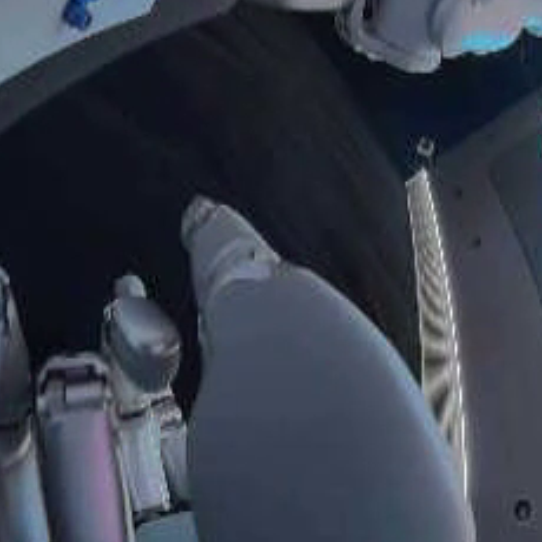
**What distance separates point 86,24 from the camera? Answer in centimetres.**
21.4 centimetres

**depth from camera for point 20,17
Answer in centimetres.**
15.9 centimetres

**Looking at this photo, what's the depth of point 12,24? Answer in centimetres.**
15.6 centimetres

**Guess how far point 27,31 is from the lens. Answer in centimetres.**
17.5 centimetres

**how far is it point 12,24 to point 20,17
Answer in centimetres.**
0.7 centimetres

